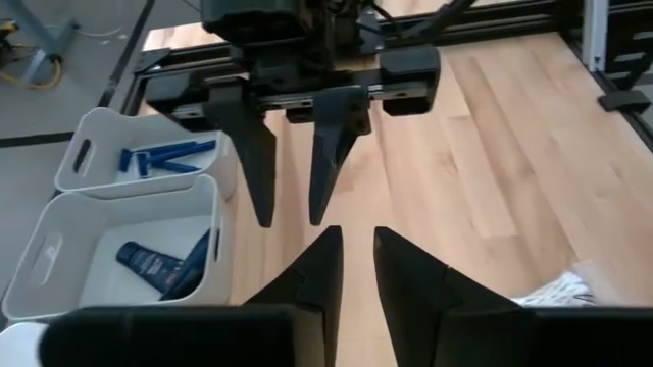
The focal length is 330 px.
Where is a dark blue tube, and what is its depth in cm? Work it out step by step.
Position in the image: (155, 265)
Edge pixels: (118, 250), (176, 278)
Apparent size = √((176 − 118)² + (278 − 250)²) = 64 px
Physical size ≈ 7.7 cm
Depth = focal length × physical size ÷ apparent size = 330 × 7.7 ÷ 64 = 39.7 cm
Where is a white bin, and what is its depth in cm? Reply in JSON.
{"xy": [71, 276], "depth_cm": 37.4}
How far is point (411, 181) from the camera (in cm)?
42.4
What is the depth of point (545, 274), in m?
0.35
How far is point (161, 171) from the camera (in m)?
0.47
